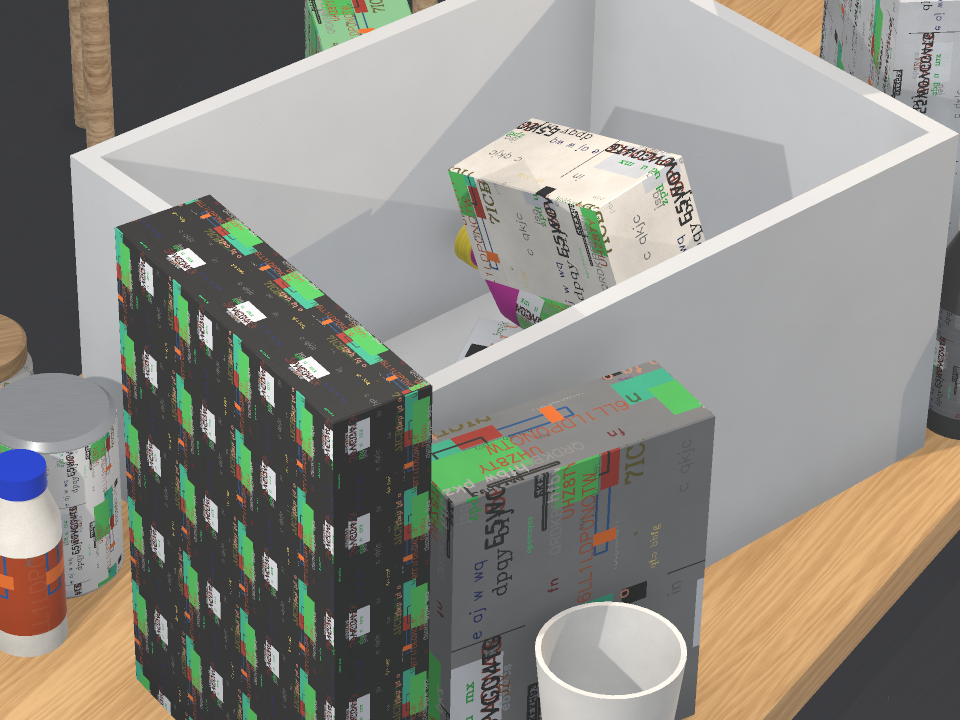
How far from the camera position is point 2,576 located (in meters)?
1.943

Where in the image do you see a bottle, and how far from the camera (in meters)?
(30,558), 1.934 meters

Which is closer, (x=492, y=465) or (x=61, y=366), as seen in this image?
(x=492, y=465)

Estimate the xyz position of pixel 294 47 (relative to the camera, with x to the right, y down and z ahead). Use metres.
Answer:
(-0.215, -0.362, 4.147)

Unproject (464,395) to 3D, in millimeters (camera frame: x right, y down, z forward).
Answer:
(-8, 18, 1827)

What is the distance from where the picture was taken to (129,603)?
6.604ft

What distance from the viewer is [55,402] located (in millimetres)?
1982

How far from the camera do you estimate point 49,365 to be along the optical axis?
3.616 m

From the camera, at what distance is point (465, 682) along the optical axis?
183.3 centimetres

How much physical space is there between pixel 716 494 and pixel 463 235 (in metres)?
0.275

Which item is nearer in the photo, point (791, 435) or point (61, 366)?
point (791, 435)

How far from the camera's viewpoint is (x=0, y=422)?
77.38 inches

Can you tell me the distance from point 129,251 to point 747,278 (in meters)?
0.360

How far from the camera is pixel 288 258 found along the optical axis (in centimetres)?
212.8

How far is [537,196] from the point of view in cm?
204.6

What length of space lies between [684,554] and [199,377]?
0.283 metres

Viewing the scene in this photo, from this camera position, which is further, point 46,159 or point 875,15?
point 46,159

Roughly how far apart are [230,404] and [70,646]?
0.966ft
